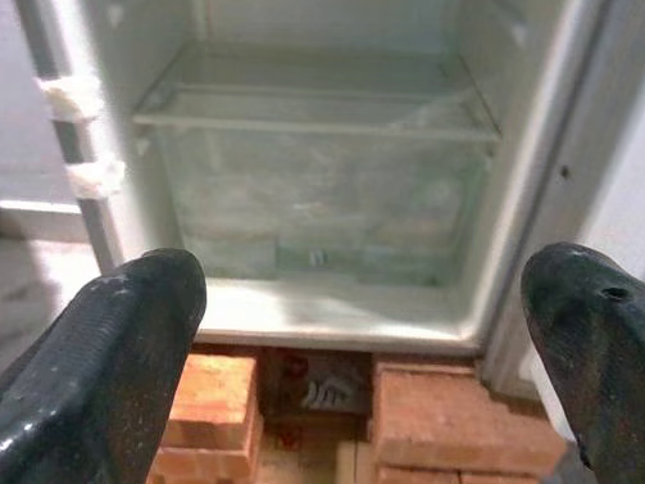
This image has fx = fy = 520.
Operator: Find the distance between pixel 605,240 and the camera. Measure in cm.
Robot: The camera is 38.4 centimeters from pixel 605,240.
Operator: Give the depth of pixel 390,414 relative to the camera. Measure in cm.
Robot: 58.3 centimeters from the camera.
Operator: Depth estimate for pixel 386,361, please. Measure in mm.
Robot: Roughly 633 millimeters.
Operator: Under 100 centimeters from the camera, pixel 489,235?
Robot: Yes.
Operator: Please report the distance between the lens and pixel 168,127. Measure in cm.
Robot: I'd estimate 53.9 centimeters.
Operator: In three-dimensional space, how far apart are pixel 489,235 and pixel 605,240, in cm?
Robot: Around 16.4 centimeters.
